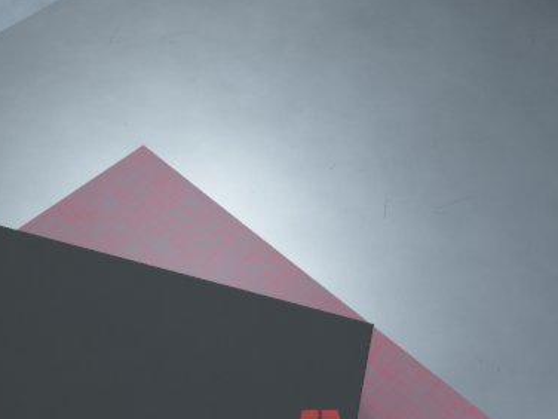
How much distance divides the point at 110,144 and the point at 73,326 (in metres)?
0.163

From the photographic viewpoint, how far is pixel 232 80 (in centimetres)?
49.5

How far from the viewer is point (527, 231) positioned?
0.444 m

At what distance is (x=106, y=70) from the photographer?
1.600 feet

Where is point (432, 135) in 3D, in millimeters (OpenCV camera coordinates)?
(103, -49, 485)

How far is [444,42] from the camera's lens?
547 mm

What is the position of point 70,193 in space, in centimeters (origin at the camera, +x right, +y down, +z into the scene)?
(-11.8, -0.9, 42.0)

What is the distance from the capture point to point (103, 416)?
292 millimetres

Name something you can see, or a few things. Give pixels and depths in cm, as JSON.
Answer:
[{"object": "box", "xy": [66, 348], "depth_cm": 30.7}]

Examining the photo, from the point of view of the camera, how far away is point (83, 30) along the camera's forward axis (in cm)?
50.9

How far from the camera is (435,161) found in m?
0.471

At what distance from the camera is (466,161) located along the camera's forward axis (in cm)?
47.4
